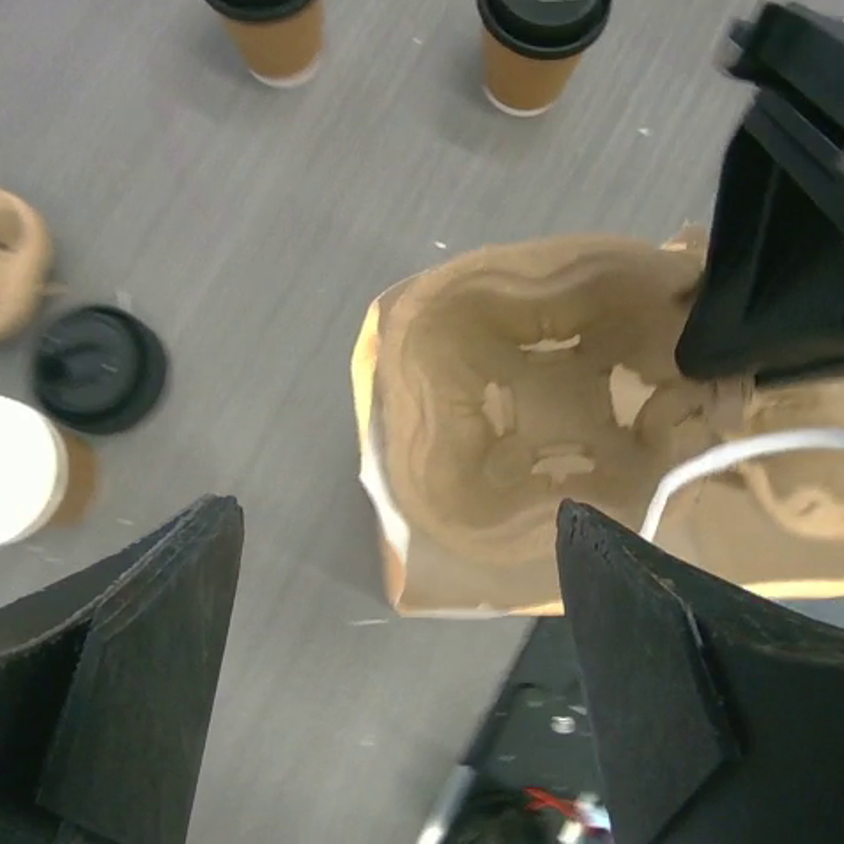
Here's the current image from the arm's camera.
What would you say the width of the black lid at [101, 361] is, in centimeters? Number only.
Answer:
8.4
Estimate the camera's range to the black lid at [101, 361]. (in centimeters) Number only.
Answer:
46.7
